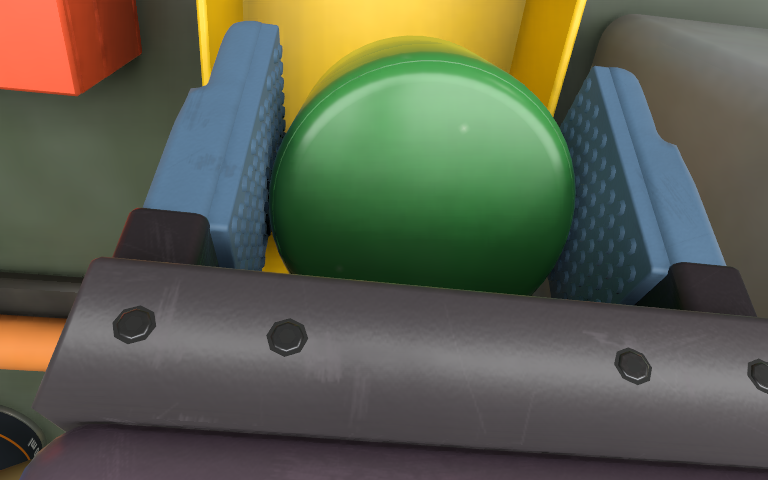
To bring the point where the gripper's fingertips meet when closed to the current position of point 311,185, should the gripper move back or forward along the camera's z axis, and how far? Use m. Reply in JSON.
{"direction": "back", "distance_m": 0.023}

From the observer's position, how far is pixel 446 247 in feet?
0.364

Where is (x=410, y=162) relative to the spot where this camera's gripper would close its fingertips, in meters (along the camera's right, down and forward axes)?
(-0.004, 0.016, -0.024)

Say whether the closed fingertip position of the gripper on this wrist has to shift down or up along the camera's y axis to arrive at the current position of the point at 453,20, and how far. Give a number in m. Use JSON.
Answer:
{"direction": "up", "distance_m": 0.060}

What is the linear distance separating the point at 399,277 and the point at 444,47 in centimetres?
4.9

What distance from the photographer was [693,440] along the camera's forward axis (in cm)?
6.3

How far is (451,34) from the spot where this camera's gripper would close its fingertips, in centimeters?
11.3

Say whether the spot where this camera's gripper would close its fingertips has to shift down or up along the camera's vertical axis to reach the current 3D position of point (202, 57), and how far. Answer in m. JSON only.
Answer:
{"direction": "up", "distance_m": 0.028}

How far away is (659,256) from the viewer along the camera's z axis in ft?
0.285

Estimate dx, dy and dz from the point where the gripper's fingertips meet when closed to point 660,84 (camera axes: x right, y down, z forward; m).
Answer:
(0.082, -0.021, 0.050)

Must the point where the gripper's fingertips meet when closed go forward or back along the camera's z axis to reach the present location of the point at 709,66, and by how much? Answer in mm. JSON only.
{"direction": "forward", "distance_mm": 31}

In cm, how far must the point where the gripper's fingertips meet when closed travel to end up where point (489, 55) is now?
11.8

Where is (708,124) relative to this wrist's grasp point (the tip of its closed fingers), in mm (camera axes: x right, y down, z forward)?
(83, -2, 24)

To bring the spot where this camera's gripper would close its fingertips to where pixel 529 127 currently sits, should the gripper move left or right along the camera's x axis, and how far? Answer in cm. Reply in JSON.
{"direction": "right", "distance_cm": 1.8}

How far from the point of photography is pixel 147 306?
6.4 cm

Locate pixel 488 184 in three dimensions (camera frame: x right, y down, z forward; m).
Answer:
(0.021, -0.011, 0.105)

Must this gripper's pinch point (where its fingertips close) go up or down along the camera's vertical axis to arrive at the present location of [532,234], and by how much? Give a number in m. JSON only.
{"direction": "down", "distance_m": 0.029}

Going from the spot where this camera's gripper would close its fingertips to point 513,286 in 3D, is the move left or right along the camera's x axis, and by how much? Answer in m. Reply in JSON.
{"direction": "right", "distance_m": 0.018}

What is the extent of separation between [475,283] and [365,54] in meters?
0.055

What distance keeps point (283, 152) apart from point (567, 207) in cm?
5.8
